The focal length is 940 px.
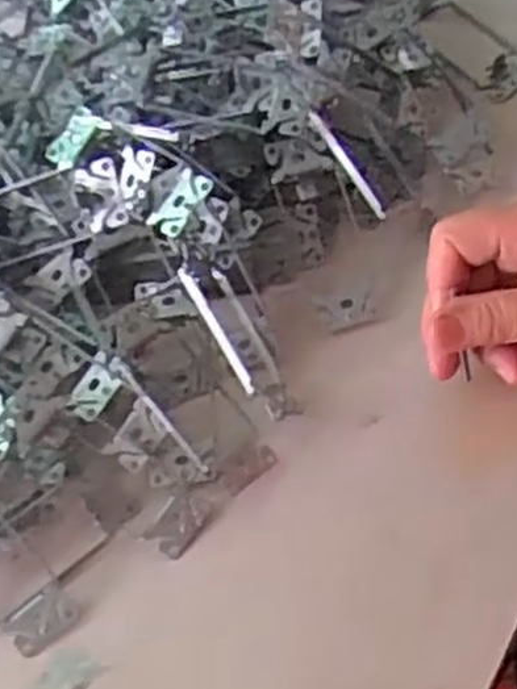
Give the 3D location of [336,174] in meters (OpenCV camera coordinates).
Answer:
(0.043, -0.092, 0.524)

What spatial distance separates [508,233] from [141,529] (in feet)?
0.74

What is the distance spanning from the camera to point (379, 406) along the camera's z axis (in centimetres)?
47.5

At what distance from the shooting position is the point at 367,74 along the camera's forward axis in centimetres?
54.6

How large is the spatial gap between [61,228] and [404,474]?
0.22 m

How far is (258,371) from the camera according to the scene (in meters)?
0.50

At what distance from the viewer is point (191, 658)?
42.8 cm

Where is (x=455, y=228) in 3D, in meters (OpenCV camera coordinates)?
(0.092, -0.054, 0.435)

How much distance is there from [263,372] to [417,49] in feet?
0.69

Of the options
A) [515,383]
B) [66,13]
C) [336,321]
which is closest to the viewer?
[515,383]

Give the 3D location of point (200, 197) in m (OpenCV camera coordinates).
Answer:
(-0.027, -0.070, 0.471)

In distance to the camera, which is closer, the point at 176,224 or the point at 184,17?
the point at 176,224

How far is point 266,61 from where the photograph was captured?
1.693 ft

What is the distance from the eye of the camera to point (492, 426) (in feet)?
1.49

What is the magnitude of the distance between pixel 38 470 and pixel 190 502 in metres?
0.07

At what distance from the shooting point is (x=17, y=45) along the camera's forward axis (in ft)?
1.89

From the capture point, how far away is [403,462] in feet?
1.50

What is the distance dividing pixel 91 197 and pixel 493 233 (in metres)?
0.20

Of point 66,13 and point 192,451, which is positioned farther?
point 66,13

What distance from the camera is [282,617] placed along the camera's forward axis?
1.417 feet

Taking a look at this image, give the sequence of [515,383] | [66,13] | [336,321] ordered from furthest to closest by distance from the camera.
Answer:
1. [66,13]
2. [336,321]
3. [515,383]

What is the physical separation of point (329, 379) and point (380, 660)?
0.485 ft

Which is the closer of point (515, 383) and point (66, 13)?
point (515, 383)
